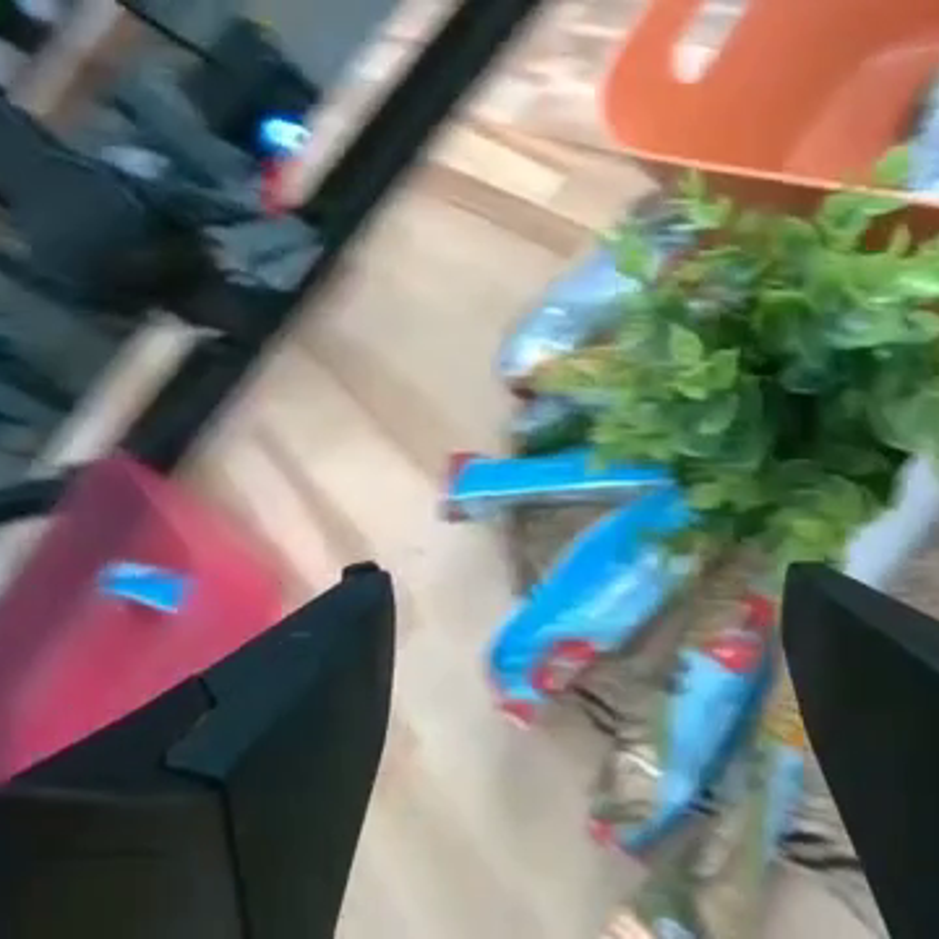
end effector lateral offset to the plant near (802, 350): right: 6cm
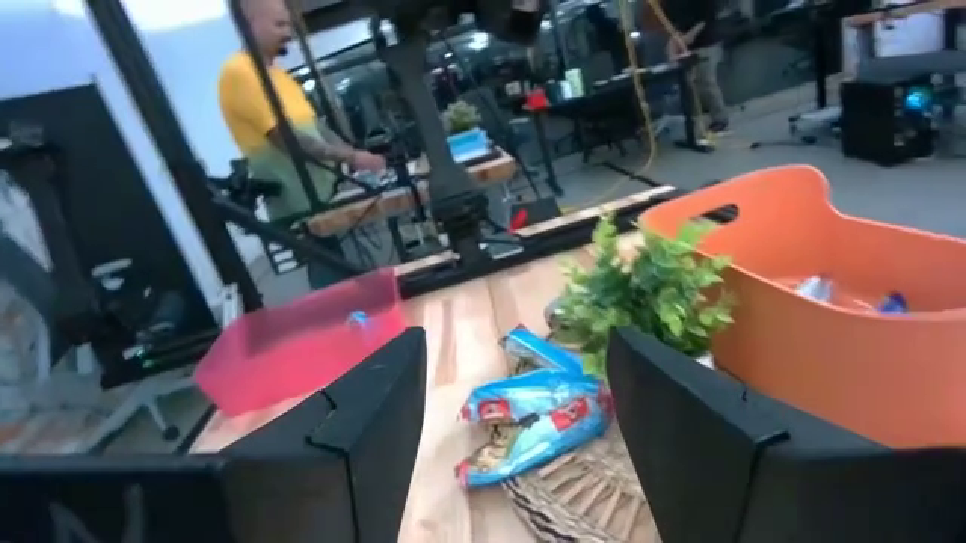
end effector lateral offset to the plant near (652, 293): right: 9cm
